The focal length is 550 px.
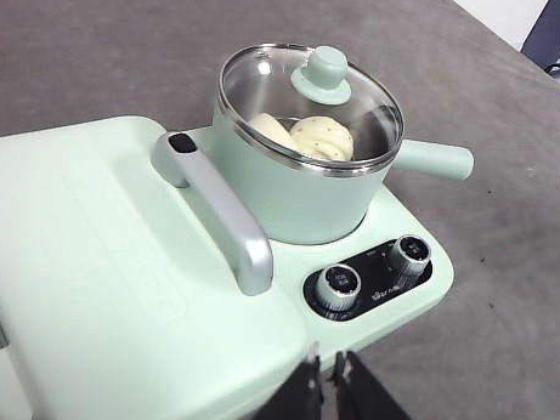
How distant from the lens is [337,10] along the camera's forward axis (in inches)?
36.47

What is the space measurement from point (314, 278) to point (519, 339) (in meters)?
0.235

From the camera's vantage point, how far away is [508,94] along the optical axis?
87.1 centimetres

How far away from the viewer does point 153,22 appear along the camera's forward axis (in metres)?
0.756

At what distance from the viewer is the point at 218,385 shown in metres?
0.329

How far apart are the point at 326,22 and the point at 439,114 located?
0.245 metres

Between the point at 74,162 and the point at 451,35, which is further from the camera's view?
the point at 451,35

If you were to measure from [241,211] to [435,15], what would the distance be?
79.8 cm

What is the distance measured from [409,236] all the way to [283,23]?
0.491m

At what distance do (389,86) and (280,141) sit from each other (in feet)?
1.343

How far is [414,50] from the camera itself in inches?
35.26

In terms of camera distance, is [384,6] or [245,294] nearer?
[245,294]

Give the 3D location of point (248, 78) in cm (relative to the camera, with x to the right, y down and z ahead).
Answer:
(-2.5, -10.7, 46.0)

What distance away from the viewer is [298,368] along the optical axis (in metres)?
0.108

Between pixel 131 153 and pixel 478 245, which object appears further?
pixel 478 245

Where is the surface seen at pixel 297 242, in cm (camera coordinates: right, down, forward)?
(1.4, 2.7, 46.0)

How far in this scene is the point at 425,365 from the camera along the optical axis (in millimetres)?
473

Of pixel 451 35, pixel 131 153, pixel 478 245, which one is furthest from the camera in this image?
pixel 451 35

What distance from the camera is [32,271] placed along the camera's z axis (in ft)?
1.166

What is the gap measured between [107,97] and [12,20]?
6.50 inches

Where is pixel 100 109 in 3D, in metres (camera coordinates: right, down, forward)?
(-0.187, -0.105, 0.609)

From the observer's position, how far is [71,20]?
2.332 feet

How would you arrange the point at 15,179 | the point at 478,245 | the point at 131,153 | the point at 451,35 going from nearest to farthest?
the point at 15,179
the point at 131,153
the point at 478,245
the point at 451,35
